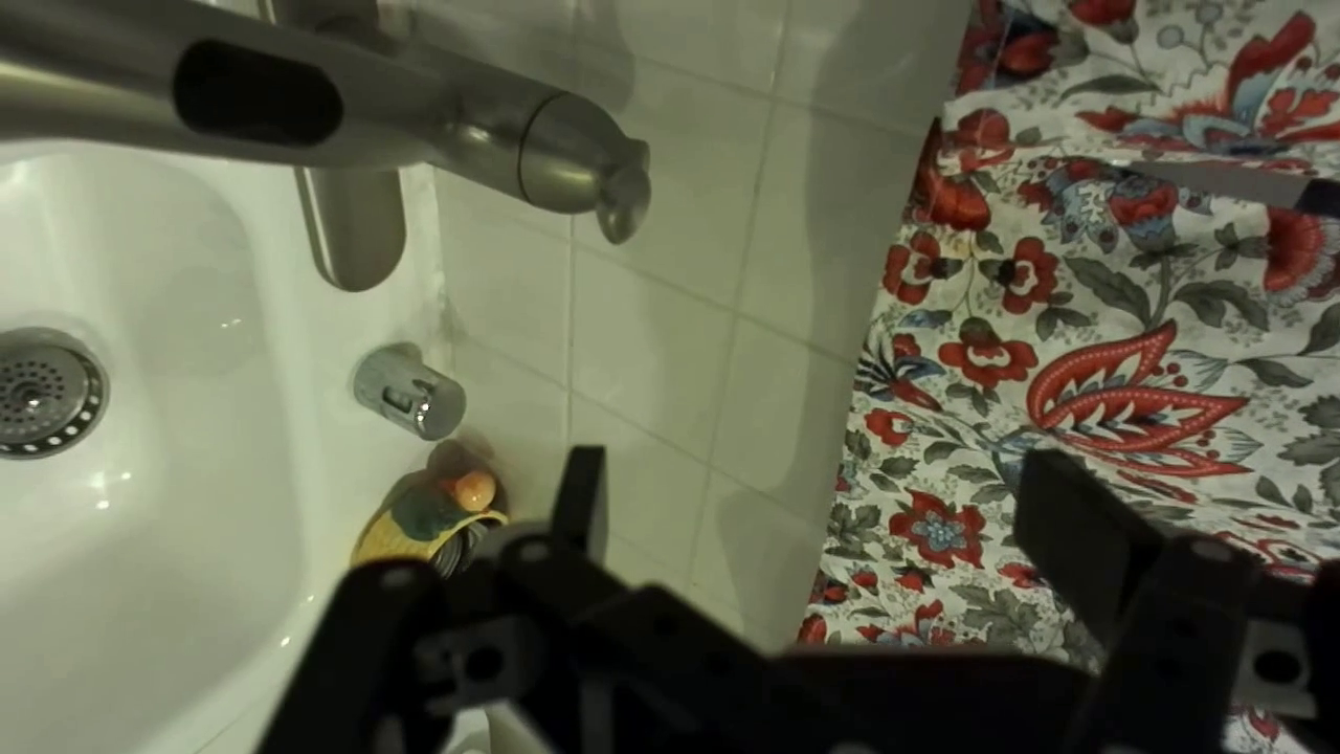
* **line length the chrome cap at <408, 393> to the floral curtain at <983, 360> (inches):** 13.9
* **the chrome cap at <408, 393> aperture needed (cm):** 4.1
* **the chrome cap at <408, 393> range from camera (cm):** 48.1
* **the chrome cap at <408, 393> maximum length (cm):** 7.6
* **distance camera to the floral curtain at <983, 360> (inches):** 9.9
